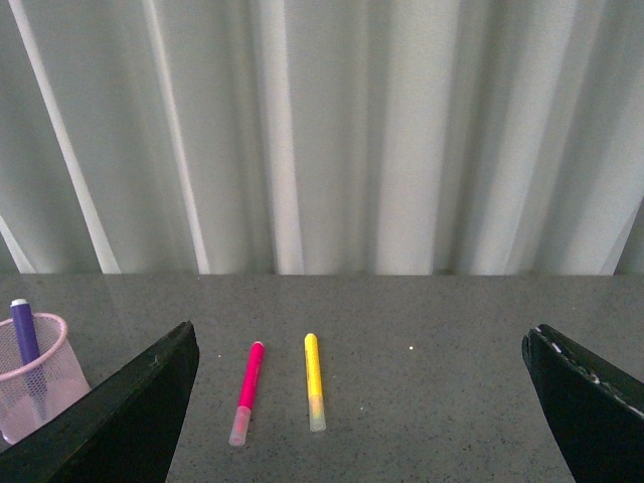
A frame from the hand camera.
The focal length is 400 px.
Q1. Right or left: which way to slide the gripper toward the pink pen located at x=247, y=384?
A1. left

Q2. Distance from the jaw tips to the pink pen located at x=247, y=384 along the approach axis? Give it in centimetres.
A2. 23.0 centimetres

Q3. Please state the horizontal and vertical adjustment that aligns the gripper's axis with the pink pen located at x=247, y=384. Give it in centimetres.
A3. left: 9.2 centimetres and down: 28.5 centimetres

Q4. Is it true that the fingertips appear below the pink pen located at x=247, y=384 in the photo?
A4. no

